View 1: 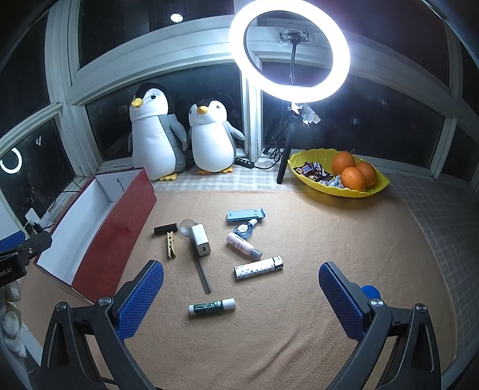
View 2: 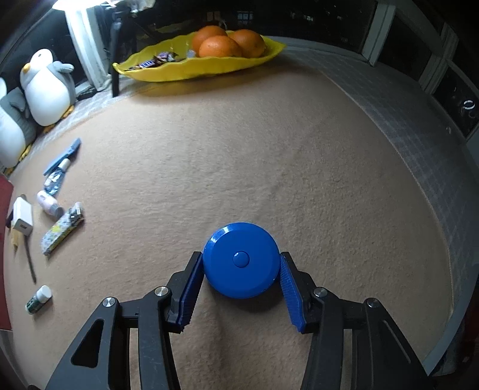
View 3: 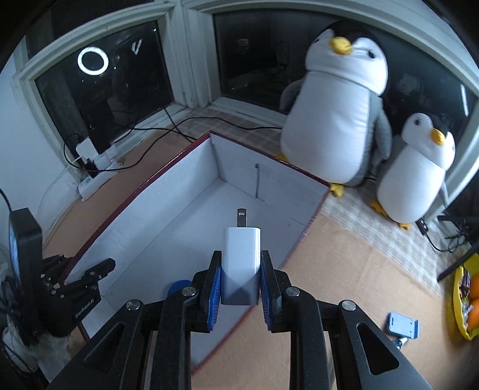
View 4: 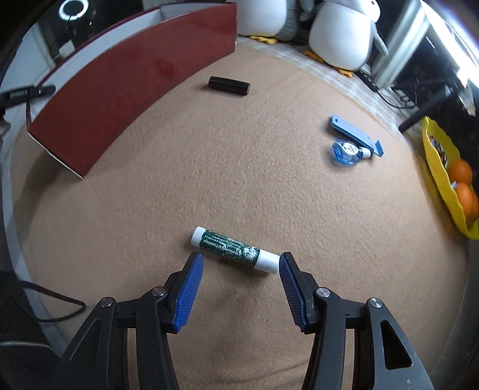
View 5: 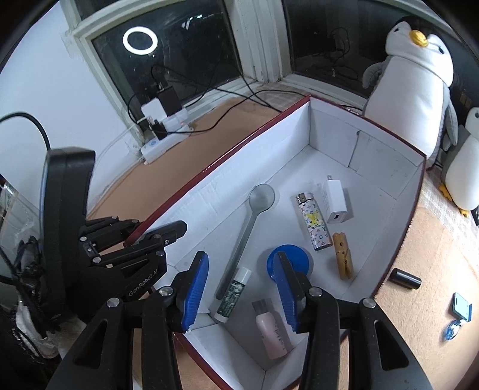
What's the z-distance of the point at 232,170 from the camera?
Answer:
The camera is 8.2 inches from the point at 232,170.
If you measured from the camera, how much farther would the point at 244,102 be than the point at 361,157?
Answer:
My estimate is 8.0 inches.
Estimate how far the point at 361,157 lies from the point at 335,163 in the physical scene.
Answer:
I'd say 2.0 inches.
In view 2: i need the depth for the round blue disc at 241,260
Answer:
4.4 inches or so.
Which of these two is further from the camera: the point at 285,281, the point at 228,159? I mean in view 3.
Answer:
That's the point at 228,159.
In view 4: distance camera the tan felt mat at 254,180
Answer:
6.6 inches from the camera.
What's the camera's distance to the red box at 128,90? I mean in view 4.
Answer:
About 5.7 inches.
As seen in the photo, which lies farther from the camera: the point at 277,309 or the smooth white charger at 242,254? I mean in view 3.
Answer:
the smooth white charger at 242,254
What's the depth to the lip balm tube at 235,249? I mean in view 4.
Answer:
Roughly 5.2 inches from the viewpoint.
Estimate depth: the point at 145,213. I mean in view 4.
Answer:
About 6.0 inches.
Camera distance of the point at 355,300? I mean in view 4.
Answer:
About 5.4 inches.
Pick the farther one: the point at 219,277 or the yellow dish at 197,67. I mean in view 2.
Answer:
That would be the yellow dish at 197,67.
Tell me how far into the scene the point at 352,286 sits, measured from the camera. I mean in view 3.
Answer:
Estimated at 8.5 inches.
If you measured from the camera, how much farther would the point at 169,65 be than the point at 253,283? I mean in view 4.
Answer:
About 0.9 inches.
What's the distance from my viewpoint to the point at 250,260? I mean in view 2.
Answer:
It's about 4.4 inches away.
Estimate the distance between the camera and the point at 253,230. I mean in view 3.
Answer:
Approximately 4.3 inches.
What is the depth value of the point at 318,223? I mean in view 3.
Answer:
It's roughly 11.0 inches from the lens.
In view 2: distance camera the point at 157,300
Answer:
Depth: 2.7 inches.
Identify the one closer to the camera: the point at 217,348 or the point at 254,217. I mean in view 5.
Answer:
The point at 217,348 is the nearer one.
